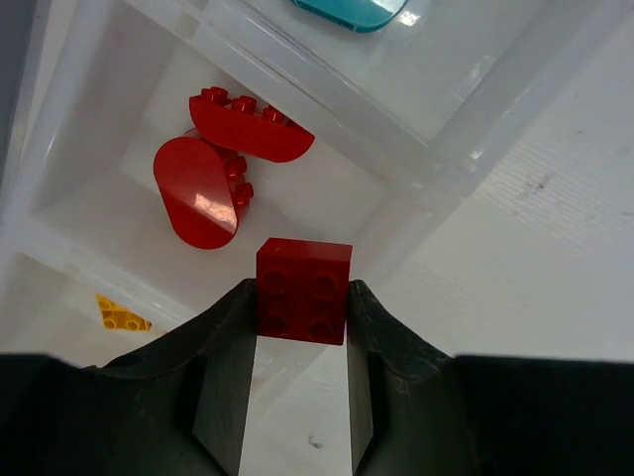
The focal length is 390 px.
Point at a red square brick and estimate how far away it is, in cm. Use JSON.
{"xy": [303, 283], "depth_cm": 13.1}
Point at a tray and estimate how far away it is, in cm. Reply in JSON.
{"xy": [416, 170], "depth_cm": 15.1}
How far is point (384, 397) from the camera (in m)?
0.062
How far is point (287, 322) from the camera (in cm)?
13.5
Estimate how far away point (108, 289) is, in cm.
18.3
